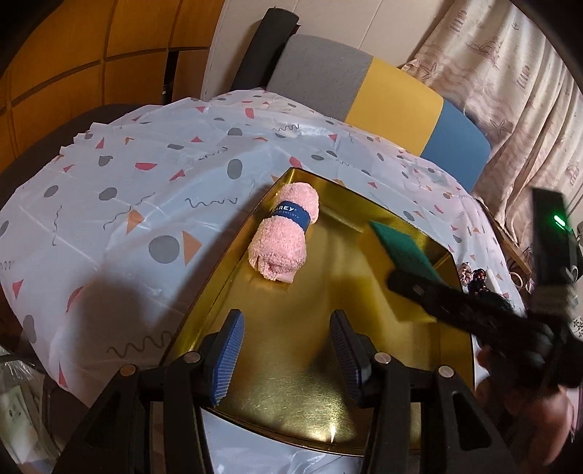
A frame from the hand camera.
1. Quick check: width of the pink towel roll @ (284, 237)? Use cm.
4.7 cm
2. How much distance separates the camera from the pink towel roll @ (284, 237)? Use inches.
8.1 in
